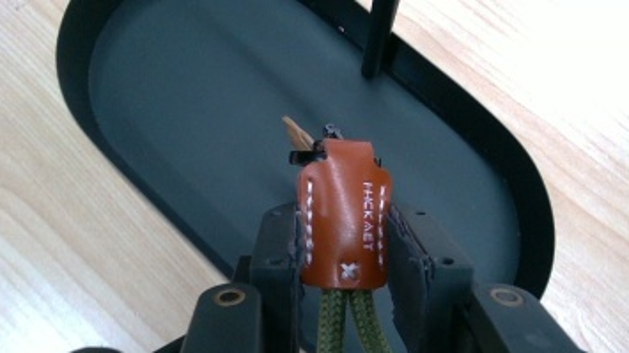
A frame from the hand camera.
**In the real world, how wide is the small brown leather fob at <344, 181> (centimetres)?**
2.1cm

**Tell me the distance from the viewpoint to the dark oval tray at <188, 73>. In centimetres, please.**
23.6cm

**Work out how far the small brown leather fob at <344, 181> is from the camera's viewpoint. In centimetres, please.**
9.6cm

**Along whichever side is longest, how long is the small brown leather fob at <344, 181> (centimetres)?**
3.7cm

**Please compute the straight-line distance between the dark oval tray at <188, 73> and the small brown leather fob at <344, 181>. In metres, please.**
0.180m

